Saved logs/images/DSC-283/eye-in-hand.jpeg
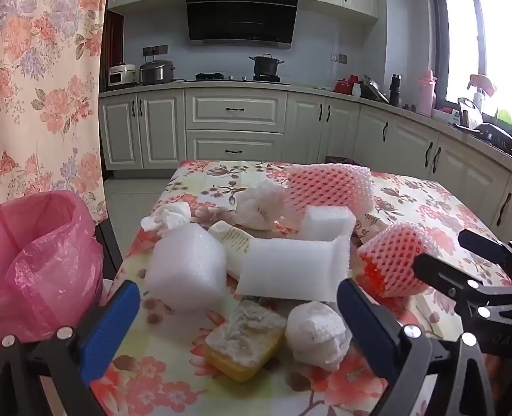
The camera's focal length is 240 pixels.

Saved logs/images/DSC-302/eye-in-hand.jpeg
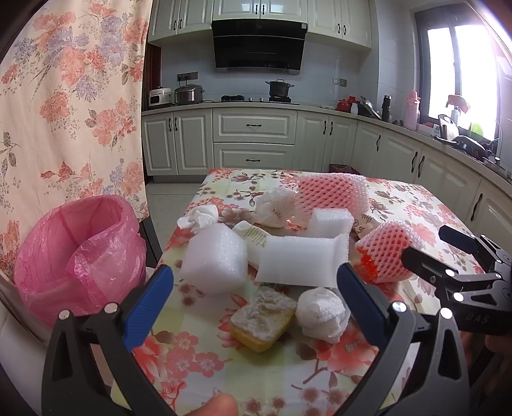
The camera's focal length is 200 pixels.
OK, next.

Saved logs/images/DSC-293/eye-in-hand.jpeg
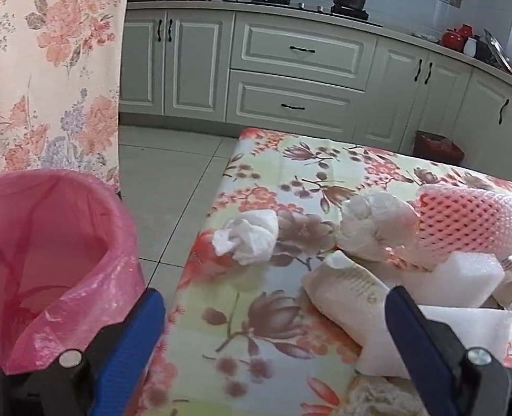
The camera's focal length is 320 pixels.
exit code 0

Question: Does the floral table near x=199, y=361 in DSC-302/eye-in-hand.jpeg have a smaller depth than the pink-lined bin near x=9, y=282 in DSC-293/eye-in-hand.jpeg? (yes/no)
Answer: Yes

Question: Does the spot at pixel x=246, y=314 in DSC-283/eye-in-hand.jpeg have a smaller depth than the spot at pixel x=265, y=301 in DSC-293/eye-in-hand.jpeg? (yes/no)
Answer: Yes

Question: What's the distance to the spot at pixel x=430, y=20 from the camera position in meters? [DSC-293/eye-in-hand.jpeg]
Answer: Around 1.71 m

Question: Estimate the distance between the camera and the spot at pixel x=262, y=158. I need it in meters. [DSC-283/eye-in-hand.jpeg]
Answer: Around 1.83 m

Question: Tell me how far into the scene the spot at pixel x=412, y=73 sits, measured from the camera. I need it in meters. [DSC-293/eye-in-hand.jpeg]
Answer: Around 1.49 m

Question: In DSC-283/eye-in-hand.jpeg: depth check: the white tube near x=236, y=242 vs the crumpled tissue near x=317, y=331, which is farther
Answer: The white tube

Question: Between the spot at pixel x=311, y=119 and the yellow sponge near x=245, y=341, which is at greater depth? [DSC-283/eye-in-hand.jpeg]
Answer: The spot at pixel x=311, y=119

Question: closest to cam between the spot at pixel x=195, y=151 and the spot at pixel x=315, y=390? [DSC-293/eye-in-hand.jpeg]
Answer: The spot at pixel x=315, y=390

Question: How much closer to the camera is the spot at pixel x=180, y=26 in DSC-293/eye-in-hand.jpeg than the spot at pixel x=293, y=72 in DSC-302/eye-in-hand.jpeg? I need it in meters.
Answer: 0.23 m

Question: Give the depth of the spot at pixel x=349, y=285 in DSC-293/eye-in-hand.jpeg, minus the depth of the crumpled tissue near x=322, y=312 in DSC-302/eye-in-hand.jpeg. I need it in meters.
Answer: 0.11 m

